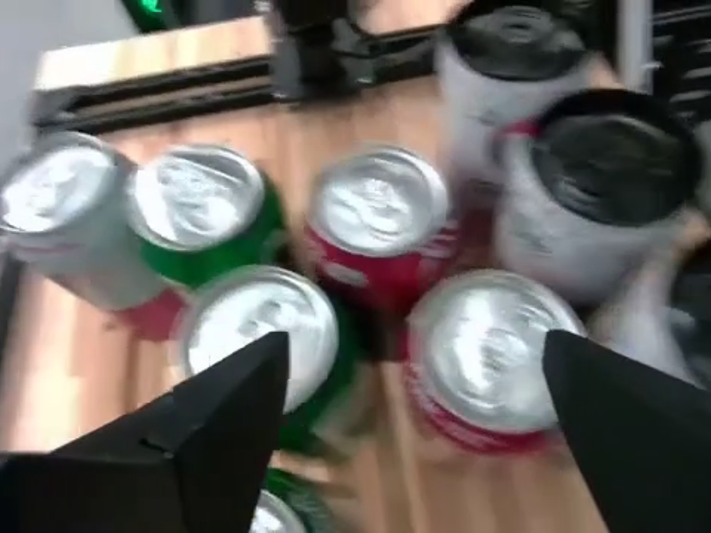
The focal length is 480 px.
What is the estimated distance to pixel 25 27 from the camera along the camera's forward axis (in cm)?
230.9

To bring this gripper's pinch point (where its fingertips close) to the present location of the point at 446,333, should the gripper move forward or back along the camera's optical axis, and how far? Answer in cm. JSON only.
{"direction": "forward", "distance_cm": 5.1}

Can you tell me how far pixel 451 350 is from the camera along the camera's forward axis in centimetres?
15.6

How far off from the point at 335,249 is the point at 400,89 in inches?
19.82

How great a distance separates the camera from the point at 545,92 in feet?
0.532

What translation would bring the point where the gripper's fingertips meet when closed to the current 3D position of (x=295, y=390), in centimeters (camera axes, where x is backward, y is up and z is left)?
(-4.6, -2.0, 3.4)

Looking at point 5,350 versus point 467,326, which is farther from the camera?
point 5,350

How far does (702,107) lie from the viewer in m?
0.698

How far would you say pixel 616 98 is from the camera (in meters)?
0.151

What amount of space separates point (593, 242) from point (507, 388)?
2.04 inches

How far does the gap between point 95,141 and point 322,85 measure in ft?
1.407

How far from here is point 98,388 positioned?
1.570 ft

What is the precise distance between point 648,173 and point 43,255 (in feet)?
0.764

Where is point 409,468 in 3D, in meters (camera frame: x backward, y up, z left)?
(-0.253, -0.108, -0.029)

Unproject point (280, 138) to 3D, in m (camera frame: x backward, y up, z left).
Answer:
(-0.606, 0.160, 0.093)

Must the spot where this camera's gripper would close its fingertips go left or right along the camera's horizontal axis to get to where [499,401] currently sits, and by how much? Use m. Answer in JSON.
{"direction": "right", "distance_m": 0.029}

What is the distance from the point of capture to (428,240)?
0.178 m

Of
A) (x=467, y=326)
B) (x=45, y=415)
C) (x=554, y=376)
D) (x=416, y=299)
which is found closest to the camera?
(x=554, y=376)

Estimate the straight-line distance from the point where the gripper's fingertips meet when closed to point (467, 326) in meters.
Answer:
0.057

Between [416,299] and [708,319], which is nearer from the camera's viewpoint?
[708,319]

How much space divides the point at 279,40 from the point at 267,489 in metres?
0.599

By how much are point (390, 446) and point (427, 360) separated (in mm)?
122

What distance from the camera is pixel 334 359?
0.528ft

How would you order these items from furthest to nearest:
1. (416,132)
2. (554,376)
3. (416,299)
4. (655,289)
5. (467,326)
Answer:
(416,132)
(416,299)
(467,326)
(655,289)
(554,376)

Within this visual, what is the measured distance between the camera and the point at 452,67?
178 mm

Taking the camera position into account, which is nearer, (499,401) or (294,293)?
(499,401)

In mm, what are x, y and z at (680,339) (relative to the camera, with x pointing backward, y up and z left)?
(-115, -18, -81)
